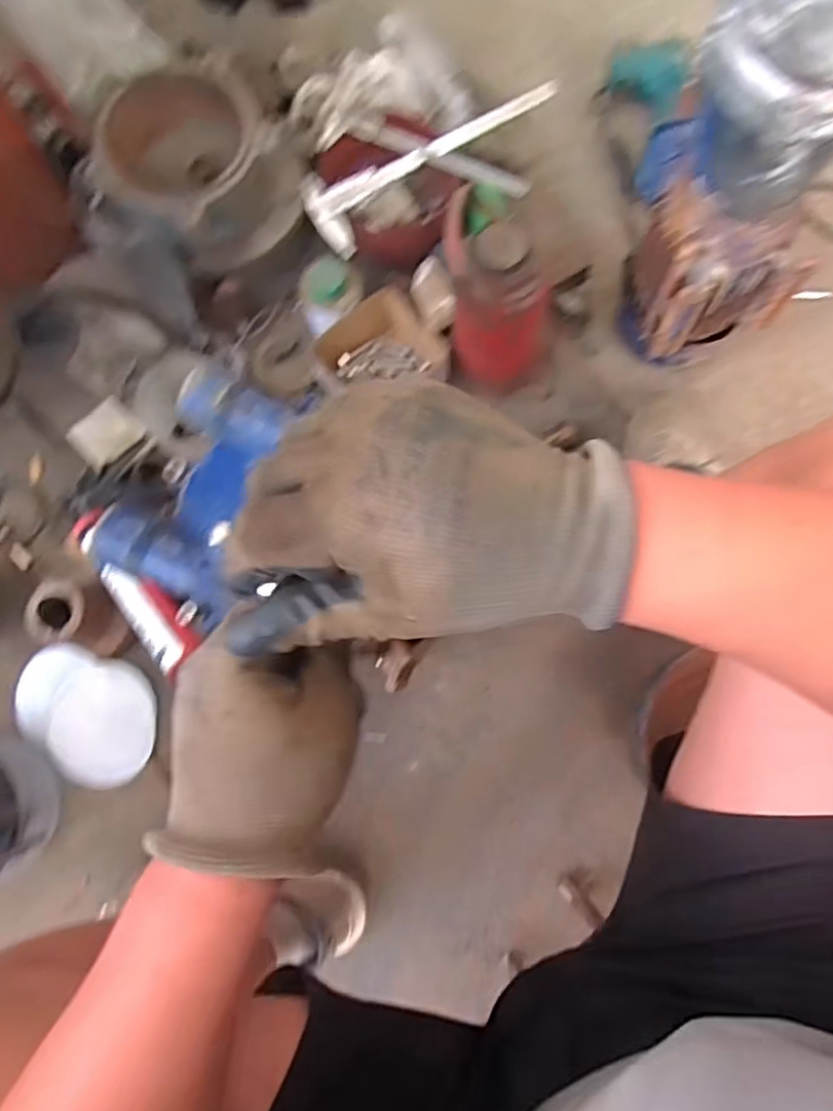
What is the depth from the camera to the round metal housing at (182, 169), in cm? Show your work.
Opposite edges: (114, 92), (293, 230)
True size parallel to the image plane: about 29.2 cm
Apparent size = sqrt((293 - 114)^2 + (230 - 92)^2) = 226 px
Focal length: about 620 px
Depth = focal length * true size / apparent size = 620 * 29.2 / 226 = 80.1 cm
